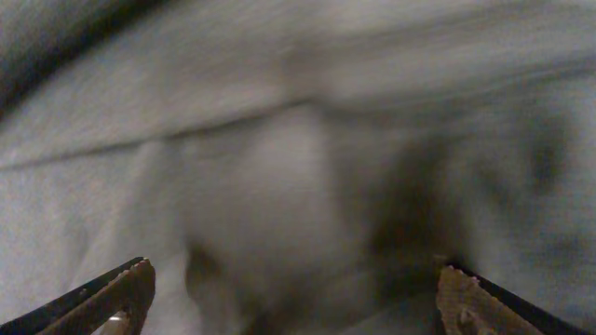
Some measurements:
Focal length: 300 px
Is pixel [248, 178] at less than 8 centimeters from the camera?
nope
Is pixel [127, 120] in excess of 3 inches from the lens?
yep
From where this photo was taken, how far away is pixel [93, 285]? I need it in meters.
0.072 meters
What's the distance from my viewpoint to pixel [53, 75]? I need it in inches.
5.3 inches
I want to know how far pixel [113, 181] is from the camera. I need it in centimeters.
13.1 centimeters
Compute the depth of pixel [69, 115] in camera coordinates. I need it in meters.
0.134 meters
